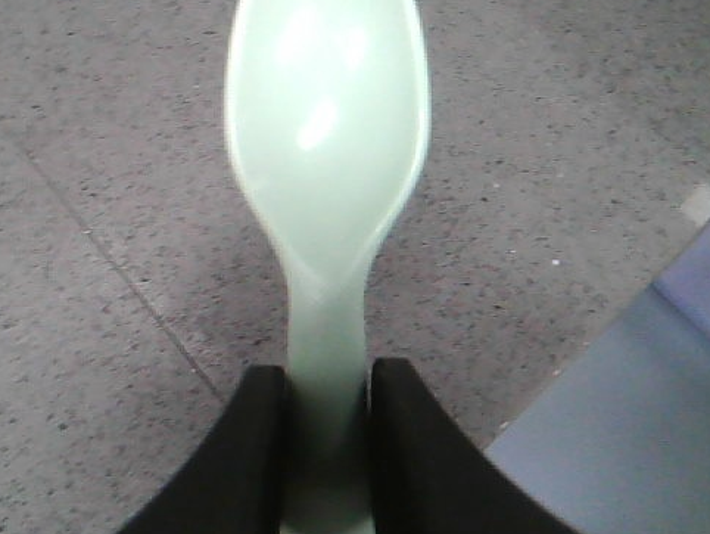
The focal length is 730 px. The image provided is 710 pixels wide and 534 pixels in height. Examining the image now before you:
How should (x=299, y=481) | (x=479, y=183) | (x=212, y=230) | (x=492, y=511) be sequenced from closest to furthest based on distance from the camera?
1. (x=492, y=511)
2. (x=299, y=481)
3. (x=212, y=230)
4. (x=479, y=183)

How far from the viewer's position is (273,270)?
1.192 feet

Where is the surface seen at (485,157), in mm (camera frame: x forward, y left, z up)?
(399, -71, 60)

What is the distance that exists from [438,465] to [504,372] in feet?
0.919

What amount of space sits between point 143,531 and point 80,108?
1.153ft

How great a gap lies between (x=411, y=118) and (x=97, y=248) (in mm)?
279

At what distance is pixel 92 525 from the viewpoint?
0.315m

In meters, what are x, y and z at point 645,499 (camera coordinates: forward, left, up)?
(1.152, -0.438, -0.349)

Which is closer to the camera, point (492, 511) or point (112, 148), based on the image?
point (492, 511)

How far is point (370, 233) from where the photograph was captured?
0.113m

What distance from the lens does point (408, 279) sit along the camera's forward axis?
0.369 meters

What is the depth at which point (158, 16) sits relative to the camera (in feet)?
1.327

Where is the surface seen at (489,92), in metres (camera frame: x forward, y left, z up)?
(0.415, -0.077, 0.100)

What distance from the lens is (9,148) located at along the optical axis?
1.216ft

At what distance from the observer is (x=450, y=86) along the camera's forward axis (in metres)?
0.414

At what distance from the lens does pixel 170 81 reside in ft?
1.283

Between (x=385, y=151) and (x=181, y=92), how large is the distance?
0.305m

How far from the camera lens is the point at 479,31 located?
0.430 metres

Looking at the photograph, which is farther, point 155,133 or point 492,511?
point 155,133

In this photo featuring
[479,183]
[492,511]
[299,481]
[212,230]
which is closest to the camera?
[492,511]

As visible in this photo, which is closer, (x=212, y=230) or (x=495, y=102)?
(x=212, y=230)

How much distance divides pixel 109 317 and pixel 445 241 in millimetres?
171

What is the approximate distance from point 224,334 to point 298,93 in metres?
0.253
